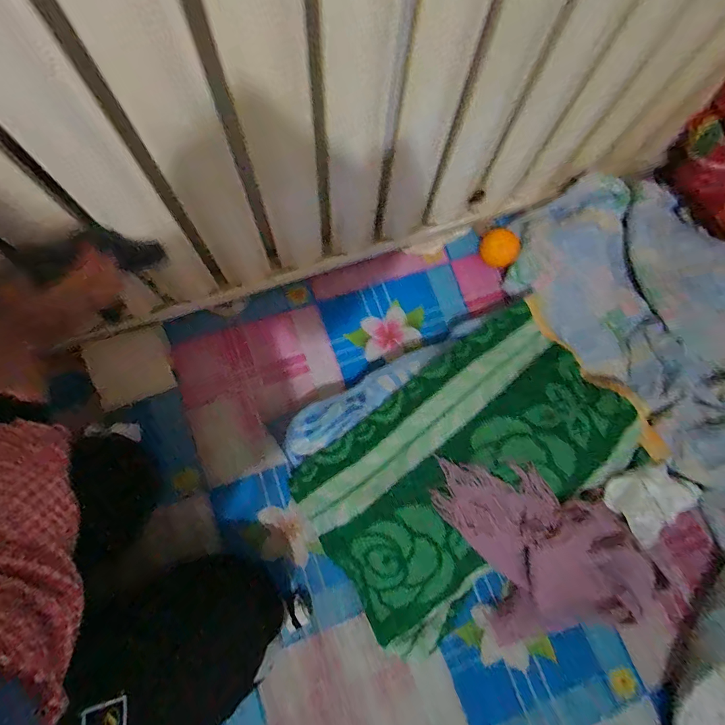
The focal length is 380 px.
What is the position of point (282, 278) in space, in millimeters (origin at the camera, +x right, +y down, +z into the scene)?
(-131, -136, 611)

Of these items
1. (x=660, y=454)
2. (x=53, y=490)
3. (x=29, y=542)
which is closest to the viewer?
(x=29, y=542)

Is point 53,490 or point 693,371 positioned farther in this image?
point 693,371

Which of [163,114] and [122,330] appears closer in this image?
[163,114]

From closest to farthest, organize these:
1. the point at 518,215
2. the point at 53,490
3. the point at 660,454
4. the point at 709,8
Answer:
the point at 53,490
the point at 709,8
the point at 660,454
the point at 518,215

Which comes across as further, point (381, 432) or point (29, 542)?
point (381, 432)

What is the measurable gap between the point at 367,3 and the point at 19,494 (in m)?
0.50

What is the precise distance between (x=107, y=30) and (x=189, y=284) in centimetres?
30.5

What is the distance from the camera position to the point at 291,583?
1.801 feet

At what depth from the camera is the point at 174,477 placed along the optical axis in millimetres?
565

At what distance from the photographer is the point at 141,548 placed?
0.51m

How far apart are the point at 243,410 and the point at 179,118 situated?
408mm

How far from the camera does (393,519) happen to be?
1.634 ft

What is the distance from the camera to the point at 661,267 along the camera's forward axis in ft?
2.12

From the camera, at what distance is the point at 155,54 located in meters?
0.30

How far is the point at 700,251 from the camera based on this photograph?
0.63 m

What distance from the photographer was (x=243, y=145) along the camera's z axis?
392mm

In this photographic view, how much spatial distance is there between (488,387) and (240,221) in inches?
15.88

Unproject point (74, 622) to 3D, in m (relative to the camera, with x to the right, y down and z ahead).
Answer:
(-0.229, 0.207, 0.298)

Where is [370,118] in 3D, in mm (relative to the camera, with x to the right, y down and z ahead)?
(9, -272, 419)

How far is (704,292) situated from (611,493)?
14.45 inches

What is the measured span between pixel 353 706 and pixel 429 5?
2.763ft

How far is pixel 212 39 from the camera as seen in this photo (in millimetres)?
306
